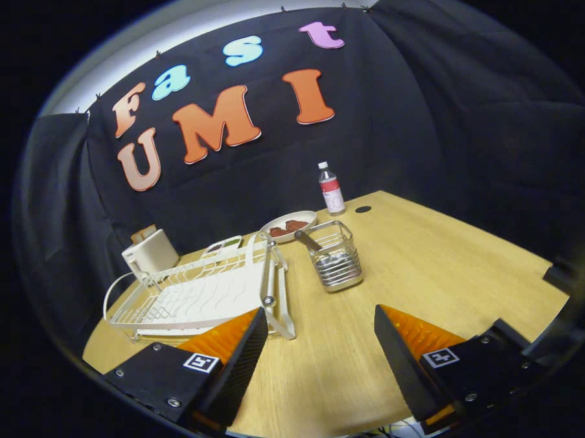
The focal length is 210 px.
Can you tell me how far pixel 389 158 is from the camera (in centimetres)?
77.5

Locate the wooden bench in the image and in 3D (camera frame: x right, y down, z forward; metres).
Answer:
(447, 273), at (0.241, 0.099, 0.256)

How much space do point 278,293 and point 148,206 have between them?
2.727 feet

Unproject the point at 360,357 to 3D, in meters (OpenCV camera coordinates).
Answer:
(0.071, 0.178, 0.179)

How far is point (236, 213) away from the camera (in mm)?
847

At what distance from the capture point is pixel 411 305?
231mm

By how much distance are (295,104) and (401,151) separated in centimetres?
48.2

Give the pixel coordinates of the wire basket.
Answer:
(336,264)

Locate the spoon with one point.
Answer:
(309, 240)

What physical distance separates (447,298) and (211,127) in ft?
3.039

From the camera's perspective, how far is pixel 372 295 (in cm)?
28.2

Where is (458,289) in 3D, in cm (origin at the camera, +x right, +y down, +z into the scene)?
(23.1, 11.5, 21.4)

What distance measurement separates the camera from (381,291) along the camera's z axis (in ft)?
0.932

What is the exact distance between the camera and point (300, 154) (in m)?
0.782

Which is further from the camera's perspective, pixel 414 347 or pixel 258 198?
pixel 258 198

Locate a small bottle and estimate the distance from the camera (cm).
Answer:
(330, 189), 63.7 cm

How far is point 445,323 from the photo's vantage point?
0.563 feet

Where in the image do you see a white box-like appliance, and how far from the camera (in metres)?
(151, 253), 0.570 metres

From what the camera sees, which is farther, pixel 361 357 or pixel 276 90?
pixel 276 90

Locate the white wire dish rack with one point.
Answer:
(194, 296)

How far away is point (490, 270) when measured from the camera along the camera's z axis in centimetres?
21.2

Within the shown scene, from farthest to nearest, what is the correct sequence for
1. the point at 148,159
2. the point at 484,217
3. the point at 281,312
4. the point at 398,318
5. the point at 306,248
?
the point at 148,159 > the point at 484,217 > the point at 306,248 > the point at 281,312 > the point at 398,318

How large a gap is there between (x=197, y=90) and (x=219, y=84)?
9.8cm
